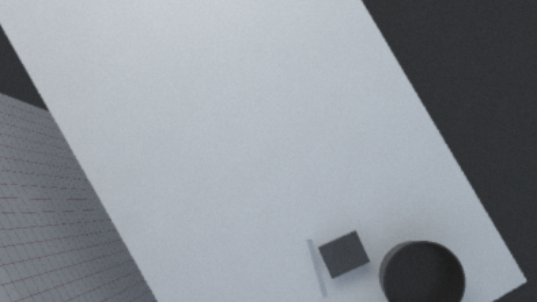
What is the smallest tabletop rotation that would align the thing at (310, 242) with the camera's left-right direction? 74°
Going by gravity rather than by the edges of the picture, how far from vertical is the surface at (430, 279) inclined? 90°
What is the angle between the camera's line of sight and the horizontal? 84°
